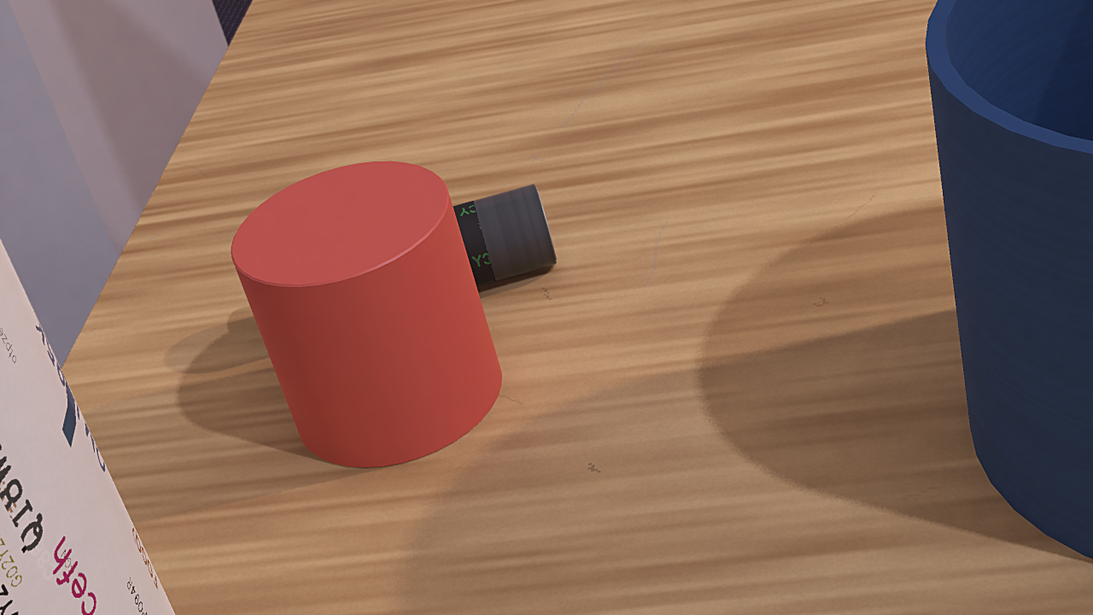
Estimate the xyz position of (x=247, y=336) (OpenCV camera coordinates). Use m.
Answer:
(-0.067, 0.006, 0.400)

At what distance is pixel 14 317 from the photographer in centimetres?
22.2

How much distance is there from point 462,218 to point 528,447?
2.50 inches

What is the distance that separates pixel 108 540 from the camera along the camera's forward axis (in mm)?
238

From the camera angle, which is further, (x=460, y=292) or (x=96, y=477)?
(x=460, y=292)

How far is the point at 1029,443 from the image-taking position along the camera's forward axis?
0.286 meters

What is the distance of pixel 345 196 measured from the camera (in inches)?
13.77

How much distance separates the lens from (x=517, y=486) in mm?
336

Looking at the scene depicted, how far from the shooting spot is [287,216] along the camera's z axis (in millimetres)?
349

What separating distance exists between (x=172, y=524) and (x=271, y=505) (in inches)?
0.79

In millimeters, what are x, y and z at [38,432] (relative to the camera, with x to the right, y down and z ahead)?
(-63, 16, 223)

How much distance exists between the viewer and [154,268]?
1.426ft

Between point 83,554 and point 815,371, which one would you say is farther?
point 815,371

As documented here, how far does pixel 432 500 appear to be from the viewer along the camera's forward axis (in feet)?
1.108

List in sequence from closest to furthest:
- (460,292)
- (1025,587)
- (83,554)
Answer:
(83,554) → (1025,587) → (460,292)

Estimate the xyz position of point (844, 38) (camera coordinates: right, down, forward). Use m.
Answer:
(0.075, -0.068, 0.453)

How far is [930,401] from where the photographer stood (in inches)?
12.96

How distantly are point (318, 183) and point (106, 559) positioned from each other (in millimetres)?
134

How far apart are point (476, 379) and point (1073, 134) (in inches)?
4.77

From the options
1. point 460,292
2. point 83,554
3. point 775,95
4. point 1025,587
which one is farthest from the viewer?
point 775,95

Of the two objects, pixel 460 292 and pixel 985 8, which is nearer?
pixel 985 8

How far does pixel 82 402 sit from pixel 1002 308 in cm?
20.9

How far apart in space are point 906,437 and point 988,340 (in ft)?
0.137
